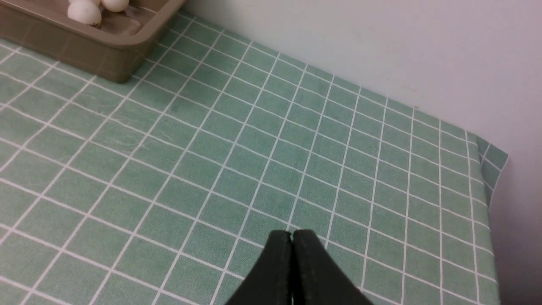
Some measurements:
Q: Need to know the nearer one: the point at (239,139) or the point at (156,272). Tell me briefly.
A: The nearer one is the point at (156,272).
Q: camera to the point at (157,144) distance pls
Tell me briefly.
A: I'd estimate 17.6 inches.
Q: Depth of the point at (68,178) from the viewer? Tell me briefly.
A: Depth: 15.4 inches.
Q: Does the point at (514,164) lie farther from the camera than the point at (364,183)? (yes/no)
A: yes
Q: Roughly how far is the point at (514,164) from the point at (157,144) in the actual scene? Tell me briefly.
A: About 23.5 inches apart.
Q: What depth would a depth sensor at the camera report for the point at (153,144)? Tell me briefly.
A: Looks like 17.6 inches.
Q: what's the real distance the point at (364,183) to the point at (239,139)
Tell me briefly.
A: Somewhere around 6.9 inches.
